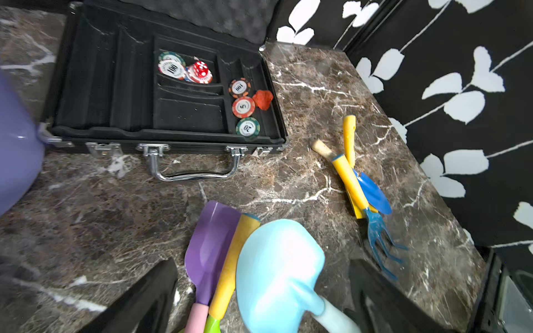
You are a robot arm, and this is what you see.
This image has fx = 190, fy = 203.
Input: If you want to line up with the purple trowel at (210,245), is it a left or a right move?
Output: Left.
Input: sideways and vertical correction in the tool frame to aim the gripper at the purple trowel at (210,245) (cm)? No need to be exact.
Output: Left by 6 cm / down by 10 cm.
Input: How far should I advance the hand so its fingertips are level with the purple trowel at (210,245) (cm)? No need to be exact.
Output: 9 cm.
